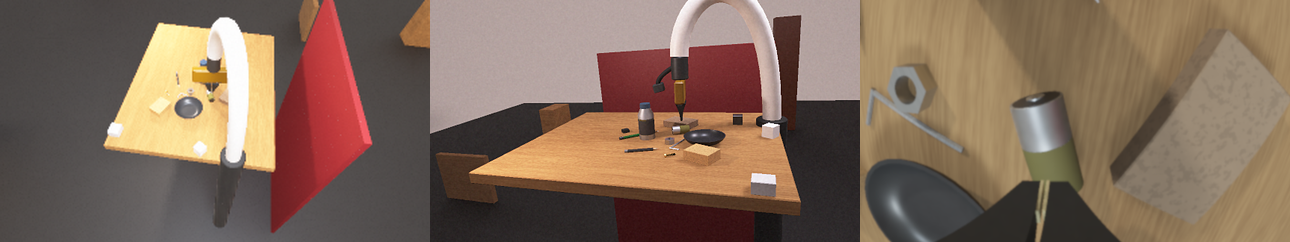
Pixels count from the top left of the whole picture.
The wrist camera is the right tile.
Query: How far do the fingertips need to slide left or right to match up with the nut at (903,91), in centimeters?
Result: left by 8.8
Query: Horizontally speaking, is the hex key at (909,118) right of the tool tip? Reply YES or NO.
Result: NO
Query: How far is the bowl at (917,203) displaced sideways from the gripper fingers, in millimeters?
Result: left by 104
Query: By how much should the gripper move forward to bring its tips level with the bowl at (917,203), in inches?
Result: 1.7
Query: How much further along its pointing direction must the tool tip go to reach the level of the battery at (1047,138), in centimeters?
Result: 1.7
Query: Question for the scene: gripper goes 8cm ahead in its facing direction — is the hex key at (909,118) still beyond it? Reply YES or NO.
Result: NO
